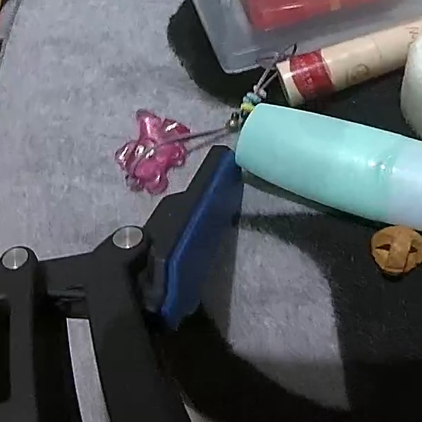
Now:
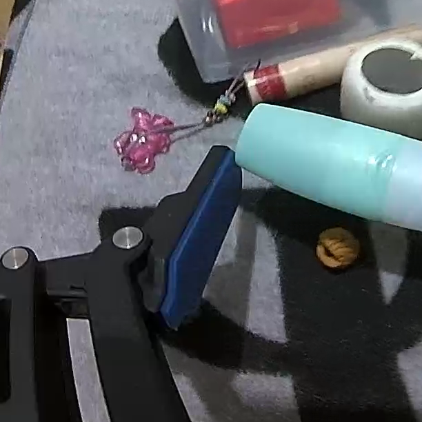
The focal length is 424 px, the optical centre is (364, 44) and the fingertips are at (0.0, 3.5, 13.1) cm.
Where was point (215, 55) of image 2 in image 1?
[238, 40]
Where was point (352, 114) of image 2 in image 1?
[420, 114]
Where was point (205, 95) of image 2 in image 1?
[227, 92]
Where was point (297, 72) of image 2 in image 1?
[346, 60]
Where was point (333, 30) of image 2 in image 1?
[382, 7]
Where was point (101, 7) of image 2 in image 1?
out of view
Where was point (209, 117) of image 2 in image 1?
[235, 120]
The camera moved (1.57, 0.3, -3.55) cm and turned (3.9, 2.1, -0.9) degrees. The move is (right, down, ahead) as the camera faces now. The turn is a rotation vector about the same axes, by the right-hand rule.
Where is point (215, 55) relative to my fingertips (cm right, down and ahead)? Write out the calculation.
In image 1: (238, 40)
Lens distortion: small
With the camera's turn undone = (238, 40) rotated by (-3.9, -2.1, 0.9) degrees = (221, 67)
Shift in y = 67 − 55 = 12 px
Pixels from centre = 67 − 44 = 23 px
Depth = (focal length × move down − pixels from centre × move ahead) ÷ shift = (424 × 0.3 − 23 × (-3.55)) ÷ 12 = (127.2 − (-81.65)) ÷ 12 = 208.85 ÷ 12 = 17.4 cm
Right of the camera ≈ -6.4 cm
Down from the camera ≈ 0.5 cm
From the fingertips = (right, down, depth) − fingertips = (-6.4, 0.5, 17.4) − (0.0, 3.5, 13.1) = (-6.4, -3.0, 4.3) cm
Would closing now pinch that exact spot? no
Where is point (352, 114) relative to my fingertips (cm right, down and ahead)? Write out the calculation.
In image 1: (420, 114)
Lens distortion: small
With the camera's turn undone = (420, 114) rotated by (-3.9, -2.1, 0.9) degrees = (404, 144)
Shift in x = 404 − 352 = 52 px
Pixels from centre = 404 − 364 = 40 px
Depth = (focal length × move right − pixels from centre × move ahead) ÷ shift = (424 × 1.57 − 40 × (-3.55)) ÷ 52 = (665.68 − (-142)) ÷ 52 = 807.68 ÷ 52 = 15.5 cm
Right of the camera = (x − centre x) × depth ÷ focal length = (352 − 364) × 15.5 ÷ 424 = -0.4 cm
Down from the camera = (y − centre y) × depth ÷ focal length = (114 − 44) × 15.5 ÷ 424 = 2.6 cm
From the fingertips = (right, down, depth) − fingertips = (-0.4, 2.6, 15.5) − (0.0, 3.5, 13.1) = (-0.4, -0.9, 2.4) cm
Would closing now pinch that exact spot? no
